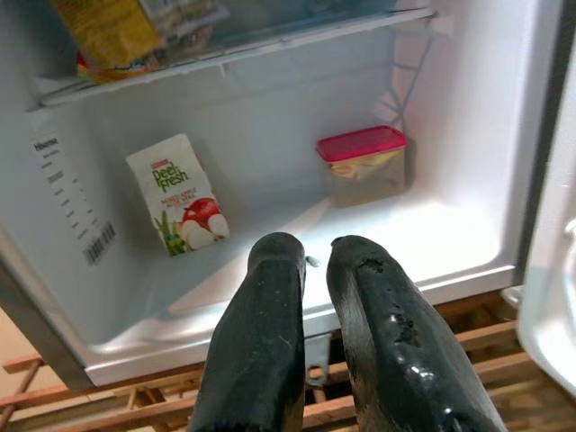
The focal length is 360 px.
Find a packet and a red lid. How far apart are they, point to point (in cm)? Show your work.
Packet: pixel (189, 220), depth ≈ 40.8 cm
Red lid: pixel (381, 139), depth ≈ 43.4 cm
Difference in the image plane ≈ 24.2 cm
Depth difference = 43.4 − 40.8 = 2.6 cm
Straight-line distance = √(difference in the image plane² + depth difference²) = √(24.2² + 2.6²) = 24.3 cm
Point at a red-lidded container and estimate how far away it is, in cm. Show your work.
Location: (364, 159)
Opposite edges: (327, 174), (404, 157)
Size in pixels = √((404 − 327)² + (174 − 157)²) = 79 px
True size ≈ 9.2 cm
Distance from the camera = focal length × true size / size in pixels = 360 × 9.2 / 79 = 41.9 cm
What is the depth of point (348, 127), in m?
0.457
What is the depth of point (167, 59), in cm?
35.7
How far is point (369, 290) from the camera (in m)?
0.069
